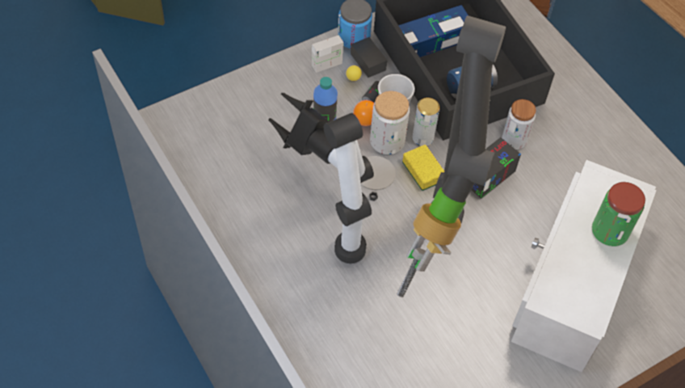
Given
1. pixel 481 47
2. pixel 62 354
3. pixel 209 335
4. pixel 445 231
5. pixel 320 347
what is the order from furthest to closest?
1. pixel 62 354
2. pixel 209 335
3. pixel 320 347
4. pixel 445 231
5. pixel 481 47

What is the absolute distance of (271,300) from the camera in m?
2.237

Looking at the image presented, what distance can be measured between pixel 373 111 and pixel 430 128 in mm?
152

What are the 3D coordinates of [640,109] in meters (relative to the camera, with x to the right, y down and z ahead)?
(1.061, -0.300, 3.550)

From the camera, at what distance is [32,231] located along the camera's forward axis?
125.23 inches

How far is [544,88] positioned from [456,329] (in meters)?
0.690

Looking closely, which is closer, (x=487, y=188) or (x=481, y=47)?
(x=481, y=47)

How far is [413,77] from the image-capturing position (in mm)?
2542

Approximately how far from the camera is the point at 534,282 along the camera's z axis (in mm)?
2123

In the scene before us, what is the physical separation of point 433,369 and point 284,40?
71.94 inches

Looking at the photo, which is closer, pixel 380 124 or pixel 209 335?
pixel 380 124

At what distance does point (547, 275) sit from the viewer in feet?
6.928

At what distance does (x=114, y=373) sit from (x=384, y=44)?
123.9cm

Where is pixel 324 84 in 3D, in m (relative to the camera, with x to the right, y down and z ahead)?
(-0.044, -0.264, 2.405)

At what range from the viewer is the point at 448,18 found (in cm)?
262.7

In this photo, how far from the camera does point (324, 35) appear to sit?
2682mm

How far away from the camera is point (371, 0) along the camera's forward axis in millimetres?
3796
